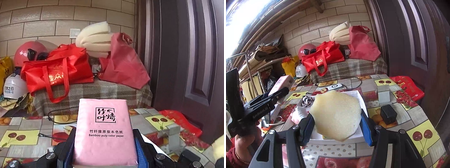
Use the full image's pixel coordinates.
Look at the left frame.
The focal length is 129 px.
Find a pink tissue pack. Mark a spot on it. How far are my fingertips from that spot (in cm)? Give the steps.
Where the fingertips would meet: pixel (104, 134), depth ≈ 13.1 cm
Pink tissue pack: pixel (104, 134), depth ≈ 9.8 cm
Forward = object depth - fingertip depth = 9.8 - 13.1 = -3.3 cm
Right of the fingertips ≈ 0.0 cm
Down from the fingertips ≈ -0.9 cm
Straight-line distance = √(forward² + right² + down²) = √((-3.3)² + 0.0² + (-0.9)²) = 3.4 cm
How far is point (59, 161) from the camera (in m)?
0.071
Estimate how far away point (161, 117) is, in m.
0.602
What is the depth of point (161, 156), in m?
0.075
